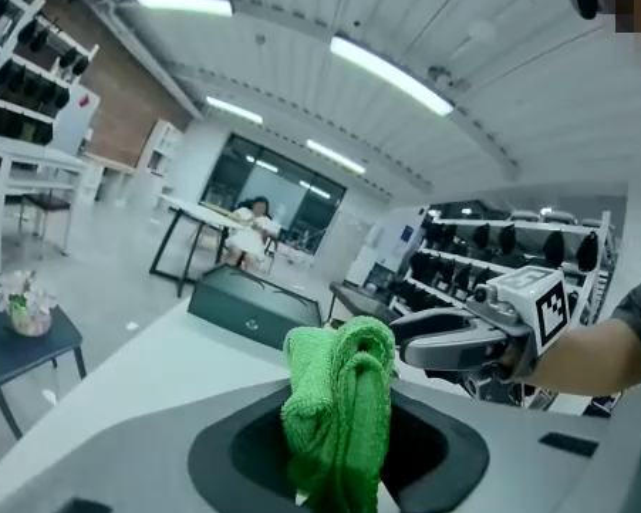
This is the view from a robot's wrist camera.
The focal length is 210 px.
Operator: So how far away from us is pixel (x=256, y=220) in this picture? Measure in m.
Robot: 2.81 meters
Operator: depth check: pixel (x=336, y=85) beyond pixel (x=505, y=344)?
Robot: yes
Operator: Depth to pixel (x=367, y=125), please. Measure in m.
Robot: 3.15 meters
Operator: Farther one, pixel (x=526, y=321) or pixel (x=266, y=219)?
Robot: pixel (x=266, y=219)
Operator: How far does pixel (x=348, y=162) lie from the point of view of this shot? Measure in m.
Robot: 3.99 meters
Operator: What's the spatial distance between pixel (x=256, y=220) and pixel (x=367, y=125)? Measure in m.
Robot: 2.30 meters
